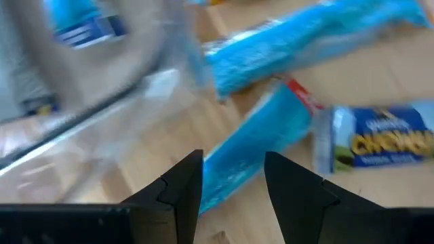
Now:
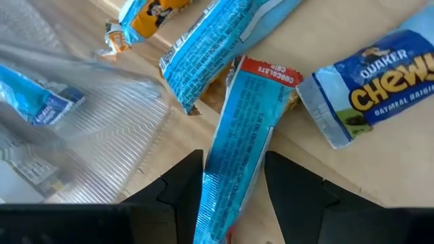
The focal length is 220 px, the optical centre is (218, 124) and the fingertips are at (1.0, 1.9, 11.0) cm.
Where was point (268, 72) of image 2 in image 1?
[304, 97]
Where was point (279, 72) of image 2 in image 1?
[311, 101]
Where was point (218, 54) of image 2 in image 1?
[270, 62]
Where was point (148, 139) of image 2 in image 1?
[160, 117]
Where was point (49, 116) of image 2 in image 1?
[78, 38]
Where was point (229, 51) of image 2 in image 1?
[281, 63]
